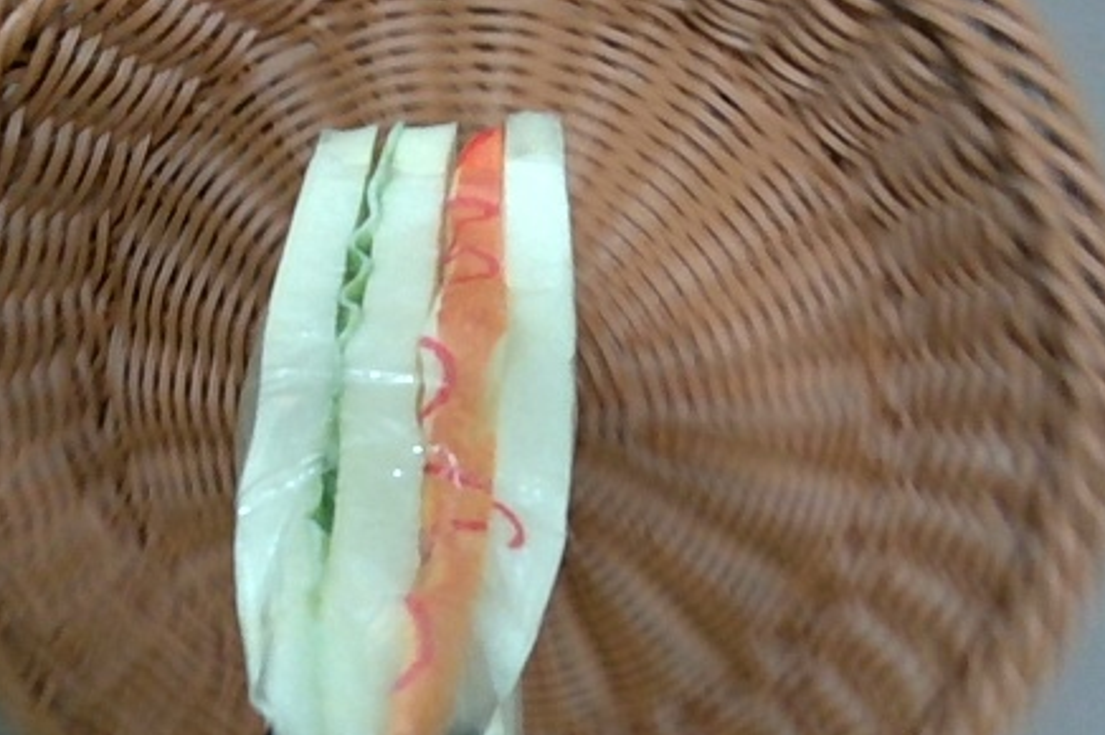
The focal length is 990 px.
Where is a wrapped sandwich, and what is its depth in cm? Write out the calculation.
Position in the image: (406, 530)
Opposite edges: (236, 529), (562, 558)
Apparent size = √((562 - 236)² + (558 - 529)²) = 327 px
Actual size ≈ 4.7 cm
Depth = focal length × actual size / apparent size = 990 × 4.7 / 327 = 14.2 cm
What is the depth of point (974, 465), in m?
0.24
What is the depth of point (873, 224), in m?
0.25
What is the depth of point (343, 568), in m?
0.14
